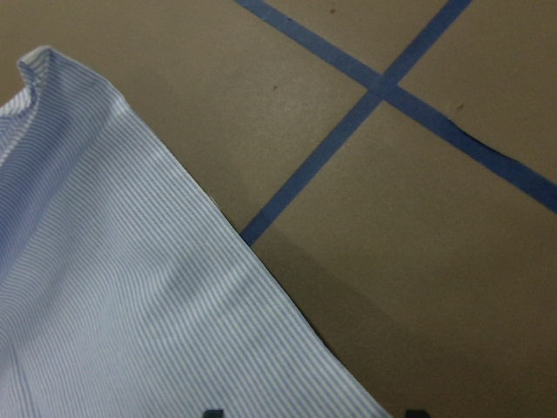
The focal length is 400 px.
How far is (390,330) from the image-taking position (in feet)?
0.568

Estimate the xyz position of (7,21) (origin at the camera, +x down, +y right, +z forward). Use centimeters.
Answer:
(-17.3, -25.2, 37.0)

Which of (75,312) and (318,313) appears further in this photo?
(75,312)

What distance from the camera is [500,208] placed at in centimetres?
17.0

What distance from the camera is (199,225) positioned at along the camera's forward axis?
0.211 metres

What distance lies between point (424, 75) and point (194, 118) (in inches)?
5.29

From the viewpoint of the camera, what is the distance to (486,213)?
172mm

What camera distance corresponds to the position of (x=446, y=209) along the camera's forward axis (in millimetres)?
178

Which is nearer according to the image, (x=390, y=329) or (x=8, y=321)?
(x=390, y=329)

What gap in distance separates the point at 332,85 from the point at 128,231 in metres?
0.140

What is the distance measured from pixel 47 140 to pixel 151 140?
0.070 metres

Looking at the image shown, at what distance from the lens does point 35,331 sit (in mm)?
245

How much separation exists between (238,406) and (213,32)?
221mm

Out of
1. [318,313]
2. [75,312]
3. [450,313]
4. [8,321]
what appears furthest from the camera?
[8,321]

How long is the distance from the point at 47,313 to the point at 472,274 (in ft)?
0.778

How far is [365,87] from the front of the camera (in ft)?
0.691

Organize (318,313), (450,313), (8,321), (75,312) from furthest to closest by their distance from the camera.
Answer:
(8,321), (75,312), (318,313), (450,313)

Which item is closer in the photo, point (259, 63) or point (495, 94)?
point (495, 94)

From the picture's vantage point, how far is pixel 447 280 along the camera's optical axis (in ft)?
0.558

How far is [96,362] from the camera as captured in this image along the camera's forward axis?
0.219m

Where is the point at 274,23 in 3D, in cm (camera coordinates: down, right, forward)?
(-11.2, -0.3, 24.6)

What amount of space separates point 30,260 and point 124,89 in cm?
13.0

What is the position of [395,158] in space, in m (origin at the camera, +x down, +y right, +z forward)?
(-0.024, 0.056, 0.194)
